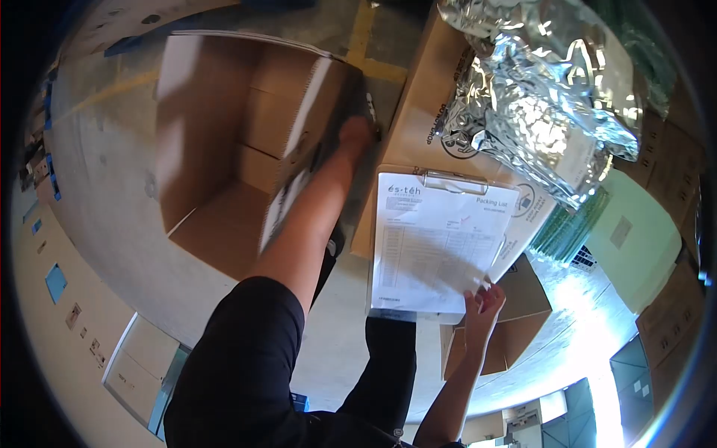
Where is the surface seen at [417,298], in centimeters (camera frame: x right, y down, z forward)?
(10.9, 14.6, 43.5)

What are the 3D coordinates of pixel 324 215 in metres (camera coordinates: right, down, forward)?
(-0.050, -0.013, 0.297)

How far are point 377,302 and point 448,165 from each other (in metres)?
0.30

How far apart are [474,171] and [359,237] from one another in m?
0.21

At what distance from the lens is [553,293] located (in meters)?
0.99

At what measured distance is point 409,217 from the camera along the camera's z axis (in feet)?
1.11

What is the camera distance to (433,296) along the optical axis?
1.399ft

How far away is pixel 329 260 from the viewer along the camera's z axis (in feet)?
2.49

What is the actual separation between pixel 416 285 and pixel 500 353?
2.847ft

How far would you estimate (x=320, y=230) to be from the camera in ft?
0.96

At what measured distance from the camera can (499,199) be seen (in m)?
0.29

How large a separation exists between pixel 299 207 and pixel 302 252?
0.07 meters

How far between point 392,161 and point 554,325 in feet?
6.00

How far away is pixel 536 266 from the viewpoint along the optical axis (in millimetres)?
876

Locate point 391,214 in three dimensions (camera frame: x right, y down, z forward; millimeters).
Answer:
(43, -17, 338)

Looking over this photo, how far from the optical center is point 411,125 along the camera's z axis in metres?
0.27

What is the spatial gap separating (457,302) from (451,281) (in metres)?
0.07

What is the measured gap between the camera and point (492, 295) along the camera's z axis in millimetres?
398
